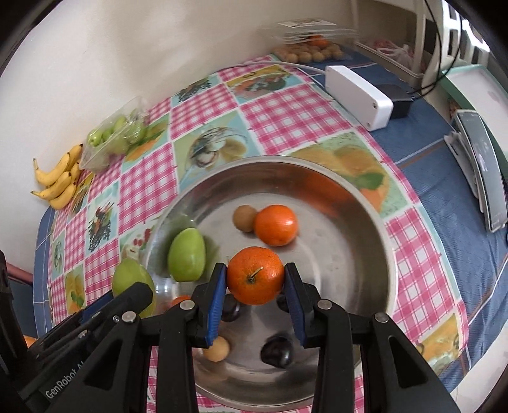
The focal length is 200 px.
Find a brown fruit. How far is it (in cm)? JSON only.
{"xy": [244, 215], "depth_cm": 17.8}
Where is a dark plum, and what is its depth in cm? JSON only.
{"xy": [277, 349], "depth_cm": 13.0}
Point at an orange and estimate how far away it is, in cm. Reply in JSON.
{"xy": [254, 275], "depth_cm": 11.0}
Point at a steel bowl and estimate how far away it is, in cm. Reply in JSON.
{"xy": [341, 251], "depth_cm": 16.0}
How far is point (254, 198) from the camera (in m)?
0.201
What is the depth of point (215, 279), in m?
0.101
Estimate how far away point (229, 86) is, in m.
0.312
